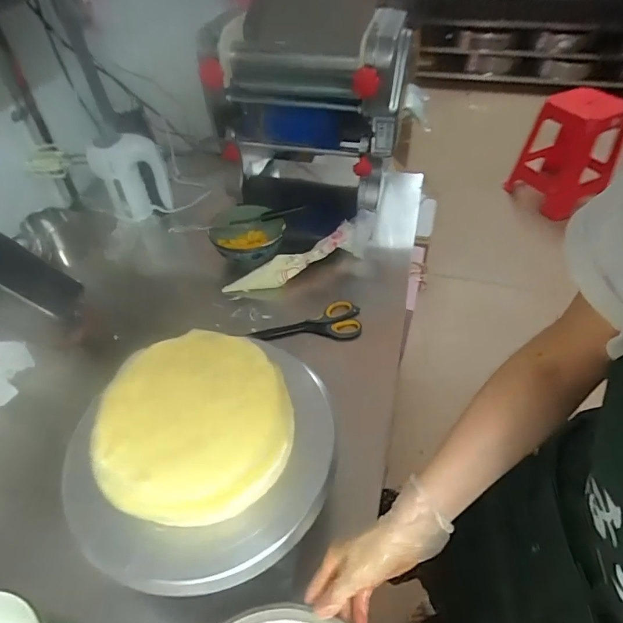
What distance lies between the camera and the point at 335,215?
109.8 centimetres

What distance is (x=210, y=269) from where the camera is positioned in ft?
3.421

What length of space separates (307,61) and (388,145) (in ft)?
0.662

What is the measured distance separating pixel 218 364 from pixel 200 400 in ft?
0.144

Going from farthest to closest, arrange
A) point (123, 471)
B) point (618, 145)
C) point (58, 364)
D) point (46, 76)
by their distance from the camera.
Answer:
1. point (618, 145)
2. point (46, 76)
3. point (58, 364)
4. point (123, 471)

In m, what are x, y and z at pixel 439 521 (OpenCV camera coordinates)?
(0.119, 0.194, 0.413)

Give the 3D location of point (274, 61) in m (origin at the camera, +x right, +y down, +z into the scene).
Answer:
(-0.067, -0.453, 0.810)

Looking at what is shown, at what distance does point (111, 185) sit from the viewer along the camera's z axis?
928 mm

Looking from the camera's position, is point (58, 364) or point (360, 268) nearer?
point (58, 364)

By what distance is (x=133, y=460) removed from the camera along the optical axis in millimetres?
403

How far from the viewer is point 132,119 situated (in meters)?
1.044

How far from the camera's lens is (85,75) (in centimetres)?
97.3

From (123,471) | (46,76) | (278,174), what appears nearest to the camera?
(123,471)

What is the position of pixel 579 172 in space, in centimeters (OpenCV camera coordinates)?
(121.7, -63.2, 202.2)

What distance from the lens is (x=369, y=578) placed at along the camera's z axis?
41.5 centimetres

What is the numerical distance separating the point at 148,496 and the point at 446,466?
0.911 ft

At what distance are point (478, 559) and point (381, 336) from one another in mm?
781

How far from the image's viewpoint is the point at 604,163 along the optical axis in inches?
78.28

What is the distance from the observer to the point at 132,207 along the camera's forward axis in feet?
3.179

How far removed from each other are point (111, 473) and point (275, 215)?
587 mm

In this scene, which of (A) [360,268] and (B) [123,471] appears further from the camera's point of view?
(A) [360,268]

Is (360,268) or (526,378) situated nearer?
(526,378)

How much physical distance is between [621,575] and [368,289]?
2.980 feet
